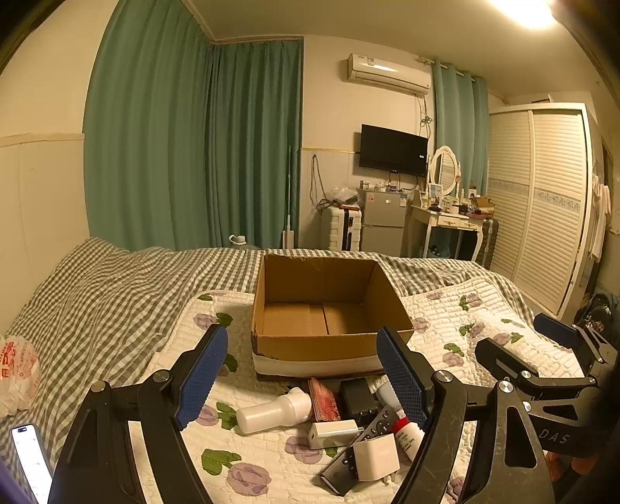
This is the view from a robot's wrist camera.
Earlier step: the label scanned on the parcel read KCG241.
what depth is point <294, 113> at
Use inches.
Answer: Roughly 77.1 inches from the viewpoint.
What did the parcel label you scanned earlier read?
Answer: KCG241
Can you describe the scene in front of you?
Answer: You are facing a bed in a bedroom, where a cardboard box sits on a floral quilt with a pile of small items in front of it, including a remote control. Black gripper jaws with blue pads are in the foreground. Behind the bed are green curtains, a wall-mounted TV, an air conditioner, a small fridge, a dressing table and a white wardrobe.
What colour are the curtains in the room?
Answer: Green
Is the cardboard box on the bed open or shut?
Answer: Open
